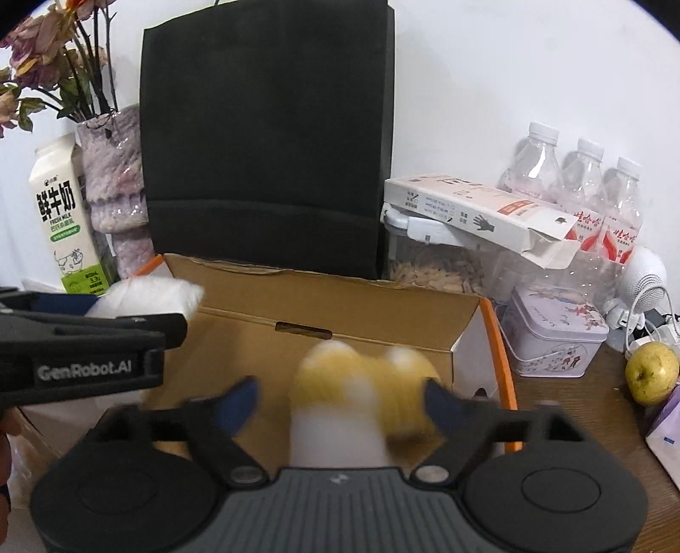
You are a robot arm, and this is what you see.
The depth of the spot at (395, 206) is 25 centimeters.
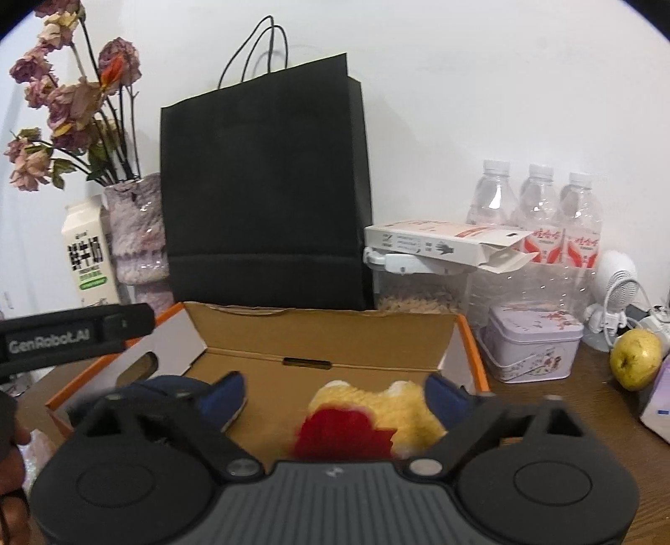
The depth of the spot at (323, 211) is 29 centimeters.
